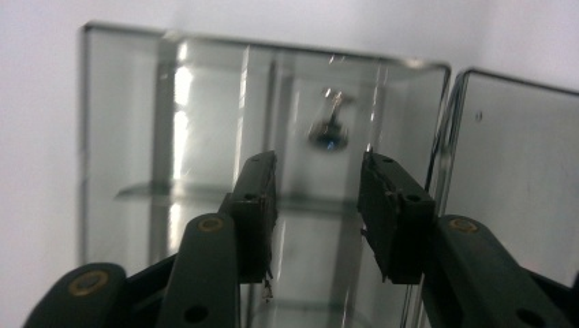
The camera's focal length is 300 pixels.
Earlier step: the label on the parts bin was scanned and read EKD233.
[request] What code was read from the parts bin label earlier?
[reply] EKD233
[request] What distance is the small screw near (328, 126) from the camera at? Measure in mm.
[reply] around 147 mm
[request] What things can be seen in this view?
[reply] A black two-fingered gripper, clear plastic containers, and a small shiny metal object on a pale surface.
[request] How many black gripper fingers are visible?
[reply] Two
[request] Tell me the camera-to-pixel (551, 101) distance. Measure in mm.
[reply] around 151 mm
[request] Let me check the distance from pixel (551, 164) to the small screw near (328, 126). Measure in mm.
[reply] around 120 mm
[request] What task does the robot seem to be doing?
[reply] Picking a small part from a bin
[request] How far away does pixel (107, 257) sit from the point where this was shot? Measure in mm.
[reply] around 155 mm
